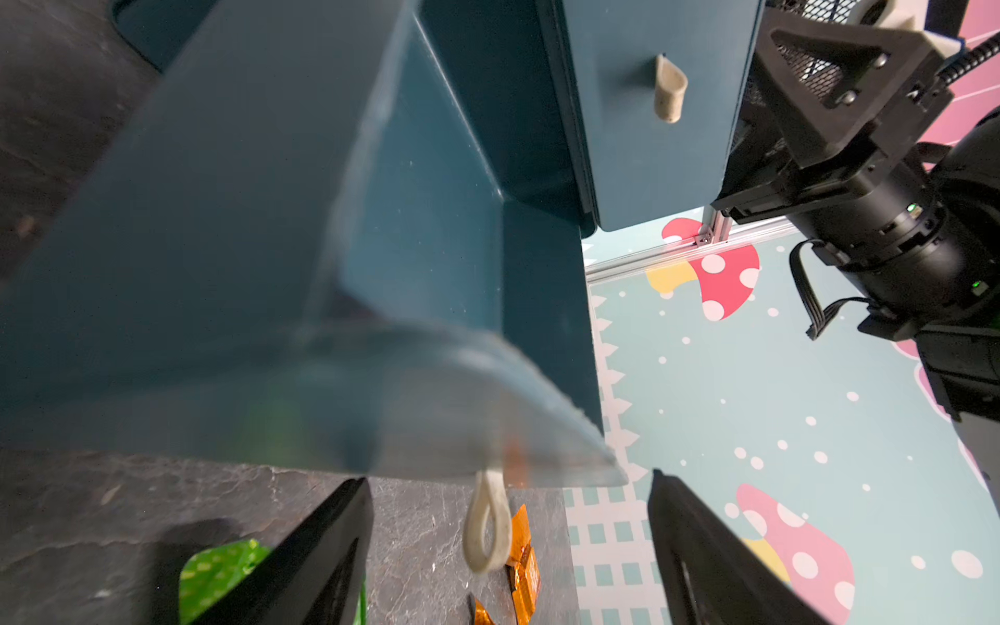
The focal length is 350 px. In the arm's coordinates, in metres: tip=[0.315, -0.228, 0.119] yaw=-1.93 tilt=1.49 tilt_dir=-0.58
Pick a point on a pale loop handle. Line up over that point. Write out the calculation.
Pale loop handle: at (487, 502)
Spot straight below the gripper: (498, 501)
Error right in the image ≈ -0.005 m
Error up in the image ≈ -0.002 m
Image right, in the arm's axes = (cos(yaw), sin(yaw)) = (cos(-1.93), sin(-1.93)) = (-0.352, -0.936)
Image up, in the arm's axes = (-sin(yaw), cos(yaw)) = (0.936, -0.352)
Move = error right × image right + error up × image up = -0.005 × (-0.352, -0.936) + (-0.002) × (0.936, -0.352) = (0.000, 0.005) m
New position = tip + move = (0.315, -0.228) + (0.000, 0.005) = (0.315, -0.223) m
Distance to move = √(0.000² + 0.005²) = 0.005 m
Lined up to begin with (within 0.02 m)? 0.005 < 0.02, so yes
